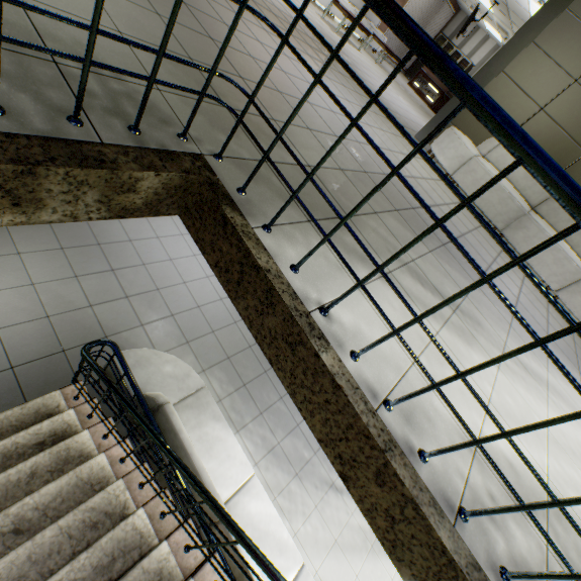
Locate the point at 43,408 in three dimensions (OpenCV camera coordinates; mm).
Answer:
(-2584, 1231, 3391)

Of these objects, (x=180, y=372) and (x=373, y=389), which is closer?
(x=373, y=389)

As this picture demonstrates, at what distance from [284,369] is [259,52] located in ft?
11.3

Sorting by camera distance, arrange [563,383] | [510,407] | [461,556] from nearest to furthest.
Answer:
[461,556], [510,407], [563,383]

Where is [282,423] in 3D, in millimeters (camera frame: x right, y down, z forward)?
(-133, 2108, 5211)

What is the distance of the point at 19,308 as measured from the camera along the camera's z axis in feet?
12.7

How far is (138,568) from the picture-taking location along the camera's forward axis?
241 centimetres

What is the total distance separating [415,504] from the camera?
1262 millimetres

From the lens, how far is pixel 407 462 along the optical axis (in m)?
1.34

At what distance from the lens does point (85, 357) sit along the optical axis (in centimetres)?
307

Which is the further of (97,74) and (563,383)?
(563,383)

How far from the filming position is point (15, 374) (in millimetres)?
3538

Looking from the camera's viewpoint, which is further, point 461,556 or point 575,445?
point 575,445

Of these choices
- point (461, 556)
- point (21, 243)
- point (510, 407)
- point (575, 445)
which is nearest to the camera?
point (461, 556)

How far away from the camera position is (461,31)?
10153 mm

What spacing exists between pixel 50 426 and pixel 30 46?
135 inches

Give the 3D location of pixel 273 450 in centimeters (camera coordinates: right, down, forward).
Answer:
(-26, 236, 488)

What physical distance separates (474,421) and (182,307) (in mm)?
4441

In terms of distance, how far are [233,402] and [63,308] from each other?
8.72 feet

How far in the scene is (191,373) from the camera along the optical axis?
4098 mm

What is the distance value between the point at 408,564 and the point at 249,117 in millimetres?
2631

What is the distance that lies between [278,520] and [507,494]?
296 centimetres

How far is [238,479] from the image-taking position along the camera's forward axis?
12.3ft
